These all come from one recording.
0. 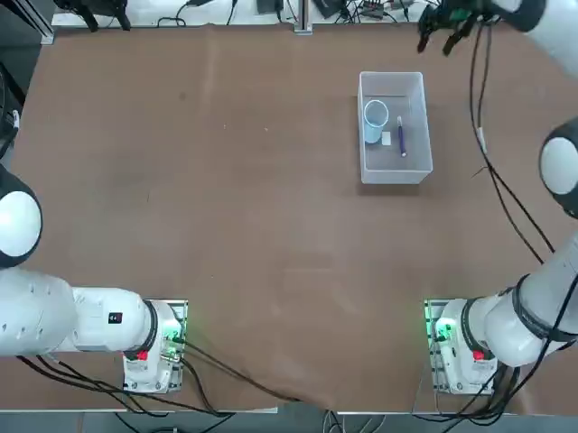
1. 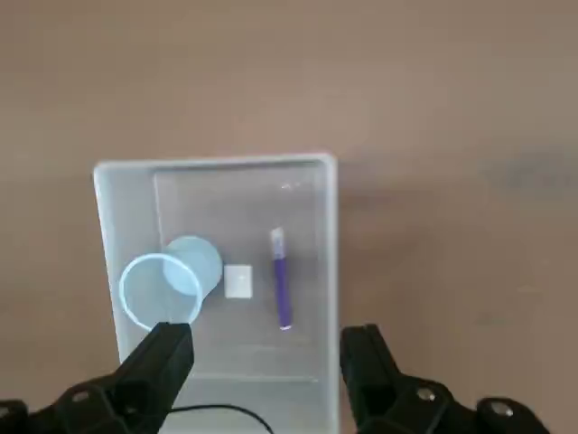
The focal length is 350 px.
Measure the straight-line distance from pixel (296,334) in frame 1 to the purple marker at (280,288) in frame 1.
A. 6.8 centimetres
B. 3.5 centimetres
A
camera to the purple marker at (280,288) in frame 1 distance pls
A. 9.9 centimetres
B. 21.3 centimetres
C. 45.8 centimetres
C
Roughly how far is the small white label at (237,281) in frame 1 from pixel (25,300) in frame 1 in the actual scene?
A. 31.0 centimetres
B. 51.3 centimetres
A
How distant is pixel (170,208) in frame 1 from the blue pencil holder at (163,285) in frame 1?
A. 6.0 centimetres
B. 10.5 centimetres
B
